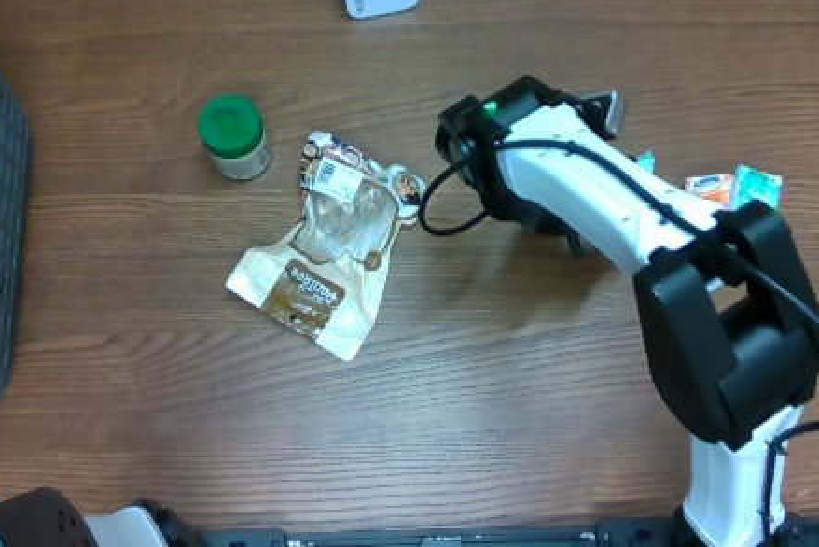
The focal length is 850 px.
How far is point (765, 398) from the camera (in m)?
0.499
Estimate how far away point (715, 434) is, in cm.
50.1
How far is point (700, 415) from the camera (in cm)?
50.7
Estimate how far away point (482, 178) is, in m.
0.666
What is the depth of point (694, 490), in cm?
65.6
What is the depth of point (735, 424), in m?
0.499
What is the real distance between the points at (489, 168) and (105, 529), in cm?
37.9
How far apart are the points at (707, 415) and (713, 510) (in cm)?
18.8
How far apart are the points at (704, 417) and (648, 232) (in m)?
0.113
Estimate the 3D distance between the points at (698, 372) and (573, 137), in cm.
19.2
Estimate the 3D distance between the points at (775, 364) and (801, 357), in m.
0.018
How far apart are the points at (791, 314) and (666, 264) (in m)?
0.082
